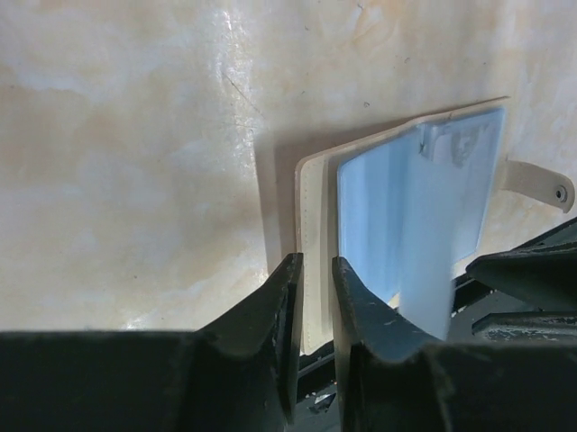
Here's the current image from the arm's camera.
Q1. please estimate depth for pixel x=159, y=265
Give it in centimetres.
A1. 15.4 cm, roughly.

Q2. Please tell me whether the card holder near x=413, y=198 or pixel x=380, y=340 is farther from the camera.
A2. The farther one is the card holder near x=413, y=198.

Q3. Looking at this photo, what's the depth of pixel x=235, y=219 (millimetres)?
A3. Its depth is about 162 mm.

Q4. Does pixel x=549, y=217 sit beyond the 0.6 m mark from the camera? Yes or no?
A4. no

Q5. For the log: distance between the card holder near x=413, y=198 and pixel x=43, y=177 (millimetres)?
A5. It's about 164 mm.

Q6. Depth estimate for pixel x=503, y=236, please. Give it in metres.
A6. Close to 0.282 m.

